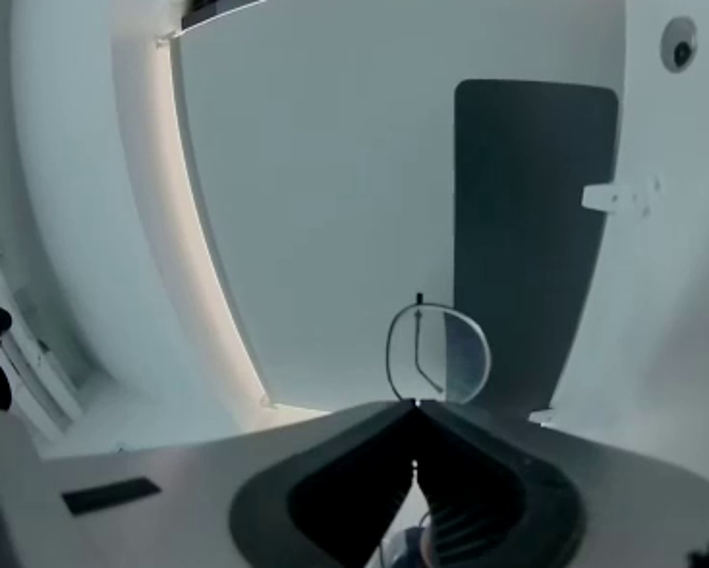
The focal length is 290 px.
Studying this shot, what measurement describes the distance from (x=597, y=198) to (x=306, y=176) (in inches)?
23.39

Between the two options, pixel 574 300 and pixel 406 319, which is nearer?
pixel 574 300

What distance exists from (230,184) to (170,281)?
13.22 inches

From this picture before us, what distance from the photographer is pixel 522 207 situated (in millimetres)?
384

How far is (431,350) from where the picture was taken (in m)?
0.785

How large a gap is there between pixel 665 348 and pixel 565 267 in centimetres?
22.1

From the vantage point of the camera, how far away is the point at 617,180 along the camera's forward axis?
30.8 cm

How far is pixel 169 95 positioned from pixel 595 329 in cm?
113.9

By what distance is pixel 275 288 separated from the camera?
33.65 inches

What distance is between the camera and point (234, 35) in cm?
54.6

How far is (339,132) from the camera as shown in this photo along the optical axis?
0.587 m

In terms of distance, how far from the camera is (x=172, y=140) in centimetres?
72.6

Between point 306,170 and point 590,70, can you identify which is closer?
point 590,70

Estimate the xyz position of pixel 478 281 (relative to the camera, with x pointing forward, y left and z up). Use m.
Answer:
(0.474, -0.213, 0.003)

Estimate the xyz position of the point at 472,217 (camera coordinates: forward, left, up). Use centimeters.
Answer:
(41.8, -18.1, 10.3)

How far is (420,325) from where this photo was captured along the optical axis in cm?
75.3

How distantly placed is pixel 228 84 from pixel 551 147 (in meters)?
0.713

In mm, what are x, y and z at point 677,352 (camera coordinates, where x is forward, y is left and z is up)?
(200, -348, -90)

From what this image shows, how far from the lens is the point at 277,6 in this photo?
0.491 m

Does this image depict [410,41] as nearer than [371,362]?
Yes

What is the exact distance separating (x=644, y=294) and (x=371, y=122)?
577 millimetres

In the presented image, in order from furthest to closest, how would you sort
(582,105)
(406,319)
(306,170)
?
(406,319) → (306,170) → (582,105)

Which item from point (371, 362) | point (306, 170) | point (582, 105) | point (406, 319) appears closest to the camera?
point (582, 105)
